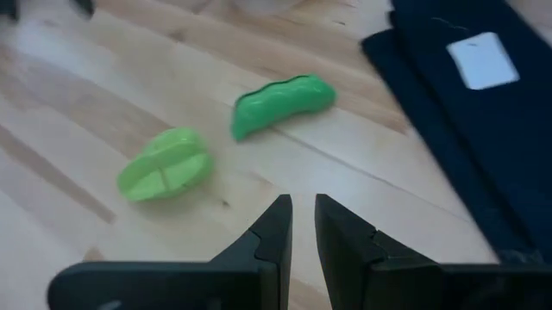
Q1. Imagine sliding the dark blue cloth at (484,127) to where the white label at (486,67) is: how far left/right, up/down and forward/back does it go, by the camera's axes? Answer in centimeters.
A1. right: 2 cm; up: 5 cm; forward: 2 cm

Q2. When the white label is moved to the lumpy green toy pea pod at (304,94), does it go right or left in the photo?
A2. left

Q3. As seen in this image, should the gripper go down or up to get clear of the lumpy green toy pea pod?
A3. down

